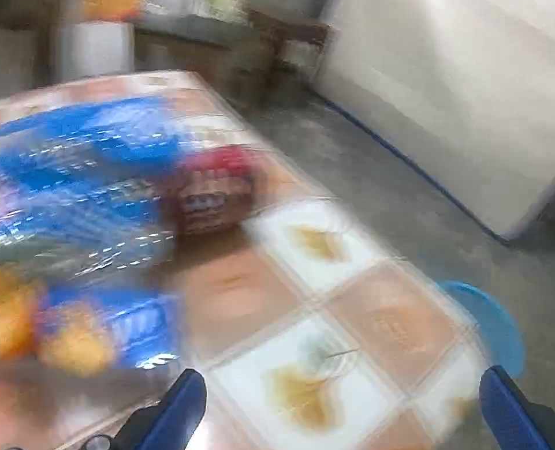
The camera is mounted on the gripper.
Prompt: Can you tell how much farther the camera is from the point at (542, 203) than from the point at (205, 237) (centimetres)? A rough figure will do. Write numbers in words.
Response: Eighty-three centimetres

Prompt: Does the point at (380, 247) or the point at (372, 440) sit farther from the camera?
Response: The point at (380, 247)

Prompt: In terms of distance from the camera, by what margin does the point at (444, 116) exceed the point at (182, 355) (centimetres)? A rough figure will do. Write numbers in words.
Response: One hundred sixteen centimetres

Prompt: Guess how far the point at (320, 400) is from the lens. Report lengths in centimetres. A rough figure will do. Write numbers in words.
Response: Twenty-one centimetres

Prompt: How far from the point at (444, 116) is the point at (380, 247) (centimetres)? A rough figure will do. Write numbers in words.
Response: One hundred thirty centimetres

